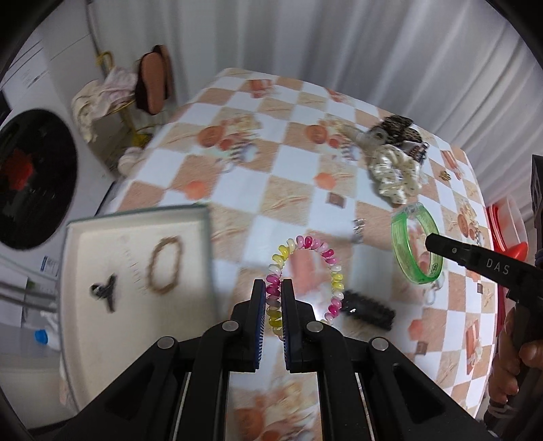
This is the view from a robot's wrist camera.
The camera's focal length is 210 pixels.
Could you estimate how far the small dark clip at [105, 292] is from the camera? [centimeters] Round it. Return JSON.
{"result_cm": 18}

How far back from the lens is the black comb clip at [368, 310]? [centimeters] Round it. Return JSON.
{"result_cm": 22}

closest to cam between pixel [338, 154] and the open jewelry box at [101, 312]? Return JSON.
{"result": "open jewelry box at [101, 312]"}

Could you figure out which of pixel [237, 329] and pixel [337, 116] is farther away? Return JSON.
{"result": "pixel [337, 116]"}

